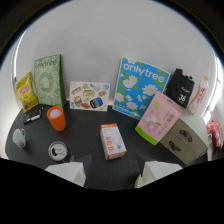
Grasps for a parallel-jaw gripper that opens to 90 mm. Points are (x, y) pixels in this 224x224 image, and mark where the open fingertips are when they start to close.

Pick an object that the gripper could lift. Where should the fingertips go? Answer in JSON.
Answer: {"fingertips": [[48, 122], [66, 114]]}

